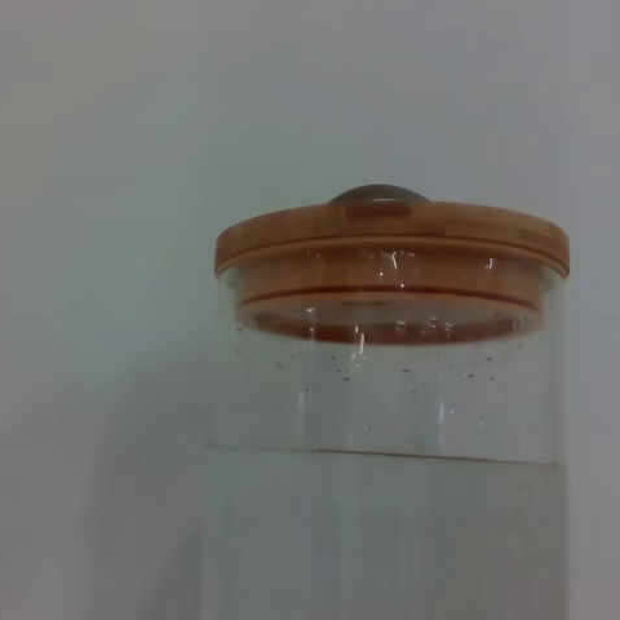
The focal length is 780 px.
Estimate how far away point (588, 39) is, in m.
0.532
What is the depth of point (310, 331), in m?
0.308
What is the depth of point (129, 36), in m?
0.476
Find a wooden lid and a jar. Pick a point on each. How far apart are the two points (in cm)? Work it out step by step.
Wooden lid: at (368, 213), depth ≈ 28.3 cm
Jar: at (386, 478), depth ≈ 29.7 cm
Gap in the image plane ≈ 9.9 cm
Depth gap = 29.7 − 28.3 = 1.4 cm
Total distance = √(gap in the image plane² + depth gap²) = √(9.9² + 1.4²) = 10.0 cm
